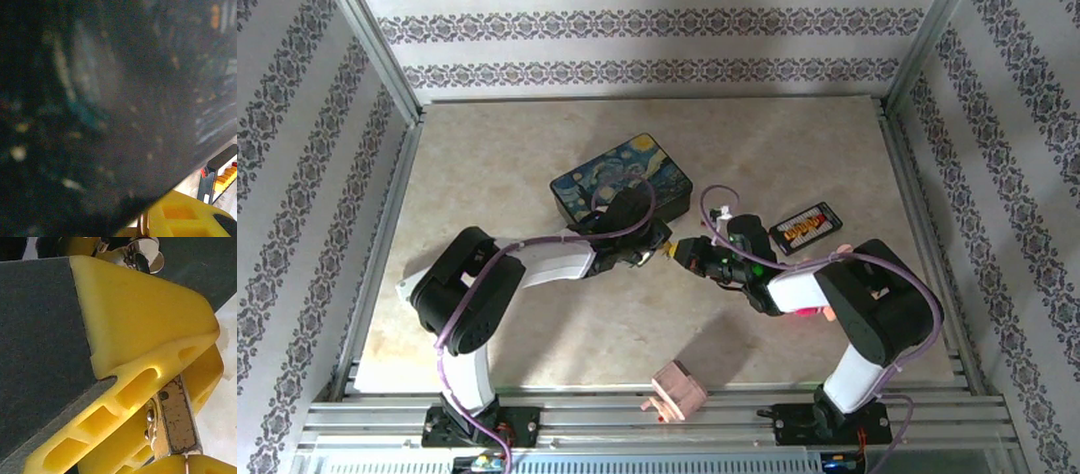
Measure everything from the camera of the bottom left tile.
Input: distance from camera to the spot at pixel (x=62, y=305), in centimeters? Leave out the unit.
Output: 8.8
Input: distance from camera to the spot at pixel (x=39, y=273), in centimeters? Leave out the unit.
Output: 9.4
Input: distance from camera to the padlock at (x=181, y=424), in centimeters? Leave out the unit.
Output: 9.1
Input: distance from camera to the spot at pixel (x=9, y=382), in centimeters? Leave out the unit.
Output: 8.4
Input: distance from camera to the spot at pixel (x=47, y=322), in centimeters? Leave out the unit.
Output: 8.7
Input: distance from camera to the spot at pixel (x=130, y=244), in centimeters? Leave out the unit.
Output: 12.5
